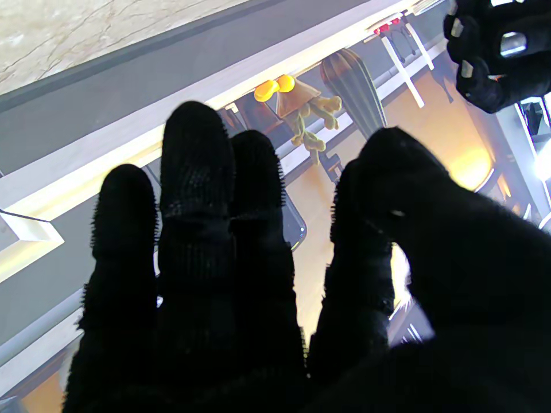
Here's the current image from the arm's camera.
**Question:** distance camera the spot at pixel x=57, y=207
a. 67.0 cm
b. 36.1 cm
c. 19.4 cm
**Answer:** b

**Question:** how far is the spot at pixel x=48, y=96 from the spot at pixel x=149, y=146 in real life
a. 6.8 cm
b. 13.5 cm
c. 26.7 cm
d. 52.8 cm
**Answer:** b

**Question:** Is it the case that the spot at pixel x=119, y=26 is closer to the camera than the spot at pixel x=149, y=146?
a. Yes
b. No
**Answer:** a

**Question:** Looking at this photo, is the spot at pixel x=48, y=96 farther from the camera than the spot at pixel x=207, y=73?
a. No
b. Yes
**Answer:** a

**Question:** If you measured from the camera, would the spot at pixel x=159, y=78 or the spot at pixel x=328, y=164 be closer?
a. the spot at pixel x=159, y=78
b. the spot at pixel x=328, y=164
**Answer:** a

